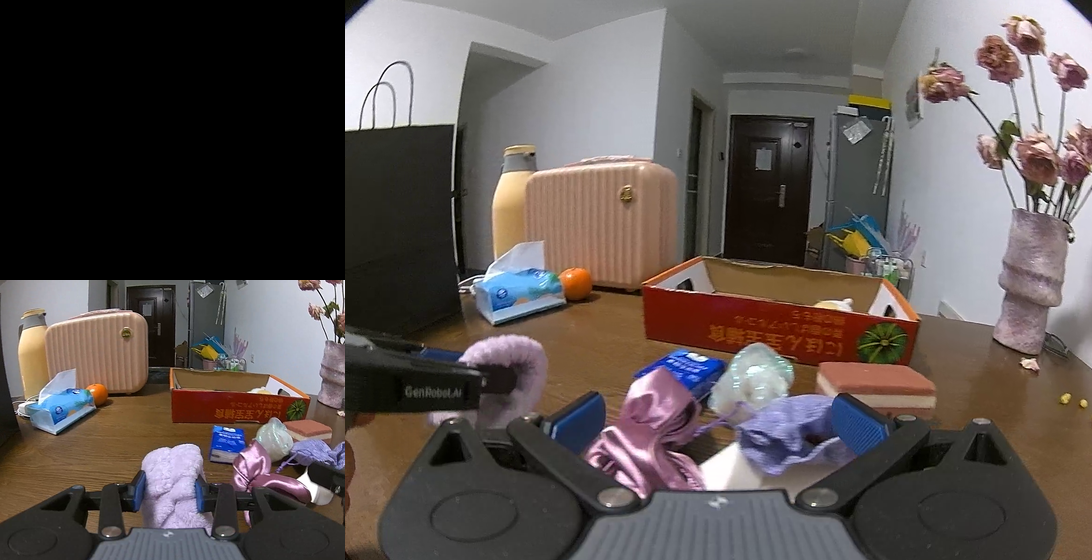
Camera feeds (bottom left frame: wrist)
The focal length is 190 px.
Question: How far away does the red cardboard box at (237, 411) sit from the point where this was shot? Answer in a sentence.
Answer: The depth of the red cardboard box at (237, 411) is 0.379 m.

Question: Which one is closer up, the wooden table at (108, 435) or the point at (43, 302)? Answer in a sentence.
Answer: Comparing how far the wooden table at (108, 435) and the point at (43, 302) are from the camera, the nearer is the wooden table at (108, 435).

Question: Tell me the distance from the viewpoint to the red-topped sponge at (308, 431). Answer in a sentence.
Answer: In camera coordinates, the red-topped sponge at (308, 431) has a depth of 0.281 m.

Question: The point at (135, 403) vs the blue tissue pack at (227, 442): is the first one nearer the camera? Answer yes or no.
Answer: no

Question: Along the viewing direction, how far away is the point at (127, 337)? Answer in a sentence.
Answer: Looking through the camera, the point at (127, 337) is about 0.463 m away.

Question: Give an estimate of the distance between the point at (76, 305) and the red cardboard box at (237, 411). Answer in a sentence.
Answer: As the crow flies, the point at (76, 305) to the red cardboard box at (237, 411) is 2.781 m.

